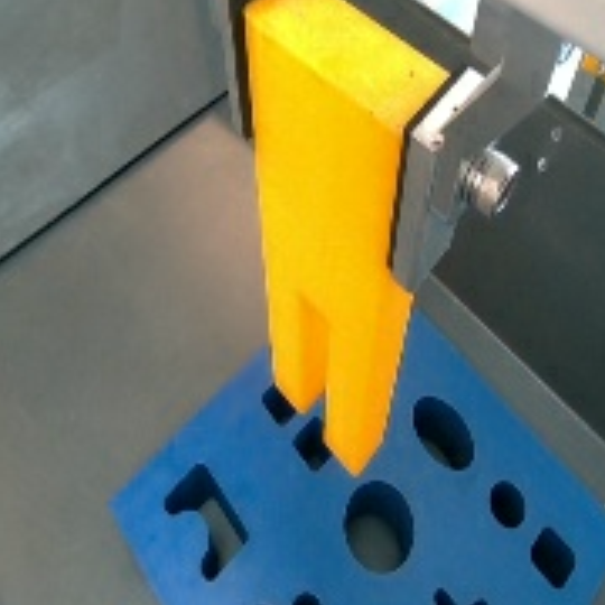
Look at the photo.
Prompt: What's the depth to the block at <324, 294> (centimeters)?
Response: 17 centimeters

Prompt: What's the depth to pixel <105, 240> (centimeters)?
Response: 48 centimeters

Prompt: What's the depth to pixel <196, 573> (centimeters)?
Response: 31 centimeters

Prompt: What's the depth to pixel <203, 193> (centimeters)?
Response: 51 centimeters

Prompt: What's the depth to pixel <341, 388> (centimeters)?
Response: 20 centimeters

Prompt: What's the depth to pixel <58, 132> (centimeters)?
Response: 49 centimeters

